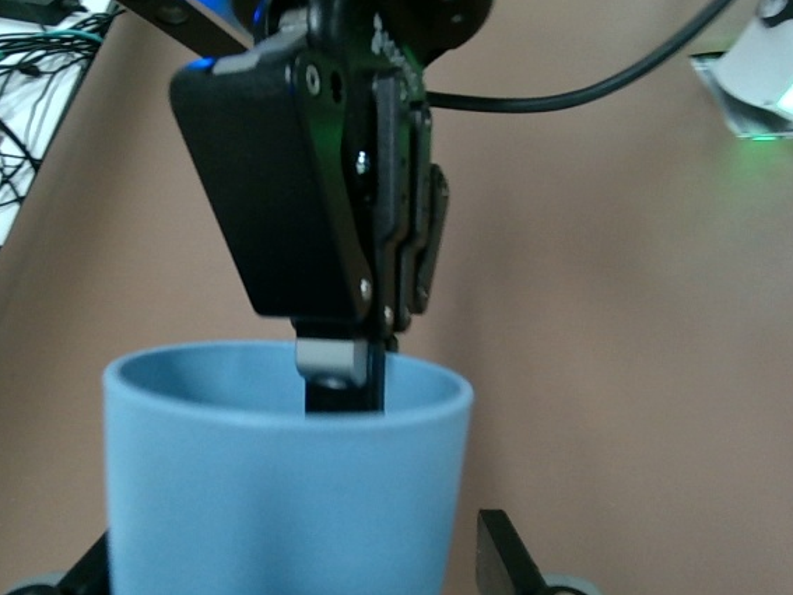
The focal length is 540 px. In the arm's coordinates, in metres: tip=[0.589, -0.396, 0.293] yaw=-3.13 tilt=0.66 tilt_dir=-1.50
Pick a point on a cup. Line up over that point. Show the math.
Cup: pixel (270, 524)
Going straight down, the gripper lands at: (320, 519)
Gap right in the image ~ -0.003 m
Gap up in the image ~ -0.014 m
Image right, in the arm's axes = (cos(yaw), sin(yaw)) = (cos(-3.13), sin(-3.13)) = (-1.000, -0.012)
Image up, in the arm's axes = (-sin(yaw), cos(yaw)) = (0.012, -1.000)
Move = gap right * image right + gap up * image up = -0.003 * (-1.000, -0.012) + (-0.014) * (0.012, -1.000) = (0.003, 0.014) m
Goal = tip + move = (0.589, -0.396) + (0.003, 0.014) = (0.592, -0.382) m
Length of the move = sqrt(0.003**2 + 0.014**2) = 0.014 m
Already lined up (within 0.02 m)? 0.014 < 0.02, so yes
